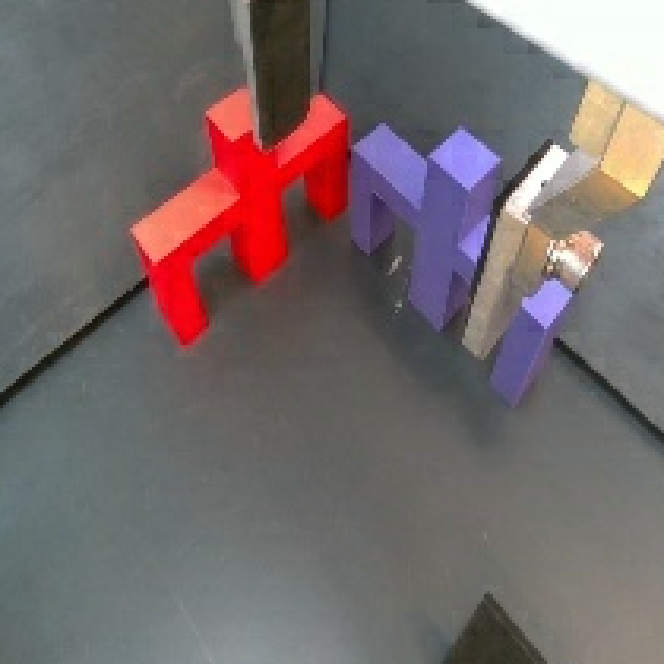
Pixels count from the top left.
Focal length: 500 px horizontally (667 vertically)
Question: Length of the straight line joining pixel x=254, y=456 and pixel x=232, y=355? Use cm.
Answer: Just about 6.1 centimeters.

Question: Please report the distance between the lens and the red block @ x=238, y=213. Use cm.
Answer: I'd say 32.5 centimeters.

